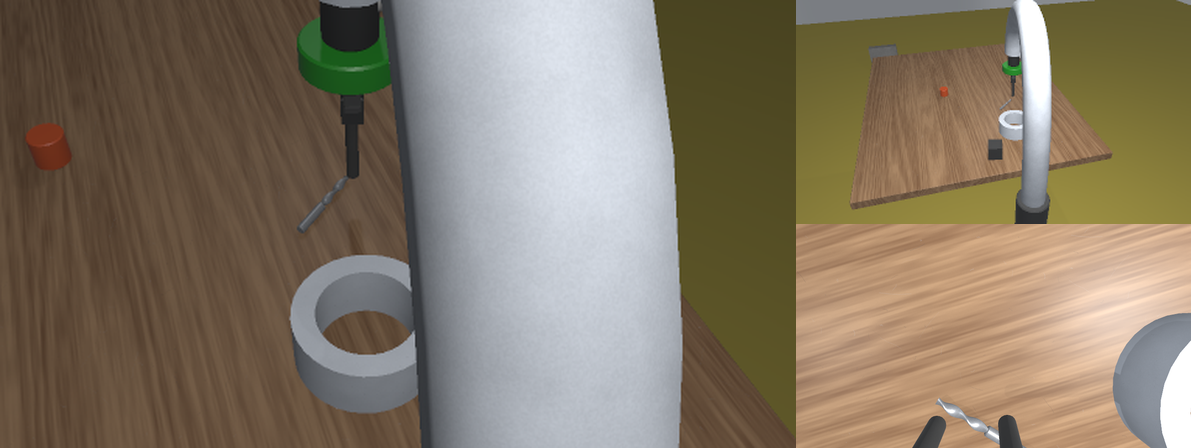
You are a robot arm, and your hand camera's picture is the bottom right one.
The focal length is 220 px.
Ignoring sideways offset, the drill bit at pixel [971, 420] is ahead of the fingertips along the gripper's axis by 45mm.
